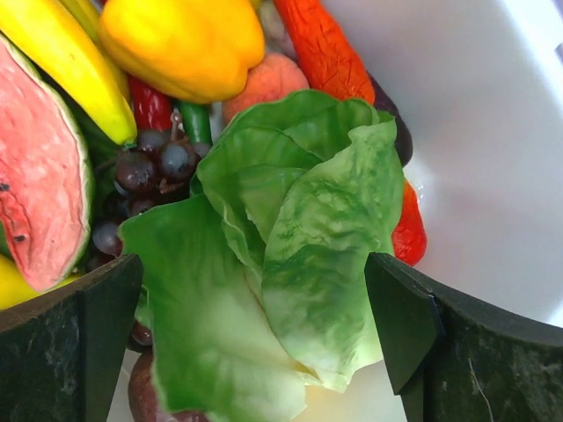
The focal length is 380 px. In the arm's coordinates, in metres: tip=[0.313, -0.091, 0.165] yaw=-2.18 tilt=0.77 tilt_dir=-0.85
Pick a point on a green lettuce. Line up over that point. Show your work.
Green lettuce: pixel (301, 330)
Where the gripper would land: (245, 248)
Gap right in the picture ~ 0.022 m
Gap up in the picture ~ -0.035 m
Picture right, in the arm's axes = (cos(yaw), sin(yaw)) = (cos(-2.18), sin(-2.18)) = (-0.572, -0.820)
Picture up, in the arm's axes = (-sin(yaw), cos(yaw)) = (0.820, -0.572)
Move = gap right * picture right + gap up * picture up = 0.022 * (-0.572, -0.820) + (-0.035) * (0.820, -0.572) = (-0.041, 0.002) m
Goal = tip + move = (0.313, -0.091) + (-0.041, 0.002) = (0.272, -0.089) m
Length of the move = sqrt((-0.041)**2 + 0.002**2) = 0.041 m
Already lined up (within 0.02 m)? 0.041 >= 0.02, so no
